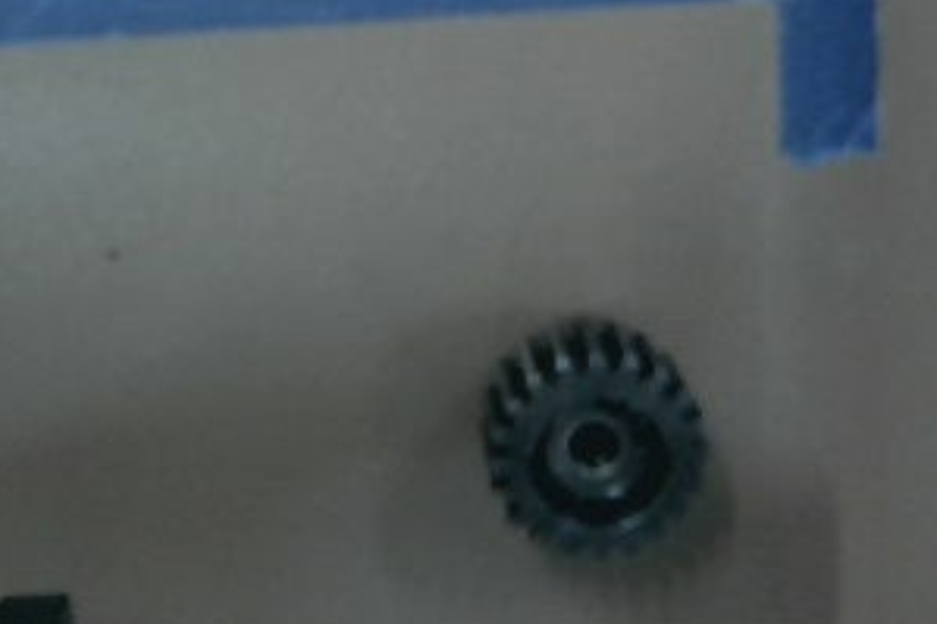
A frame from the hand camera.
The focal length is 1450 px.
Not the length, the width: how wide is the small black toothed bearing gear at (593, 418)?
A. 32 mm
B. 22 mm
B
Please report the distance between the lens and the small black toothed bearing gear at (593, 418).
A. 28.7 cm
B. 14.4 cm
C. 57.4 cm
B
